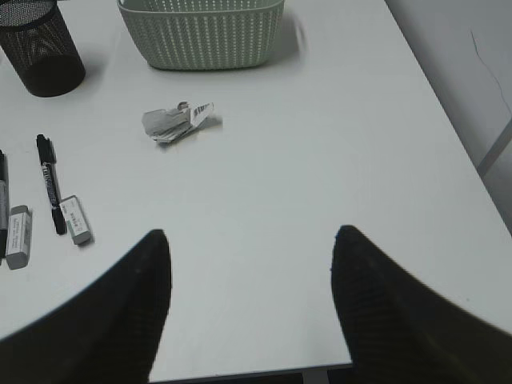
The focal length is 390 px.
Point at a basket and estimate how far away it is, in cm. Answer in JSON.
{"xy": [201, 33], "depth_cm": 44.1}
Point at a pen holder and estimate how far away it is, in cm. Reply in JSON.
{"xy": [40, 48], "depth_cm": 42.8}
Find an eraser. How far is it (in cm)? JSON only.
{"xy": [76, 220], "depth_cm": 36.1}
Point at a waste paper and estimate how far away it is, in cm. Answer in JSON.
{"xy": [177, 122], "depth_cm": 42.4}
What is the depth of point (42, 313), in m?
0.321
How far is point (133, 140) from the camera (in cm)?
43.2
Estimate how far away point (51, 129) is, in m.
0.443
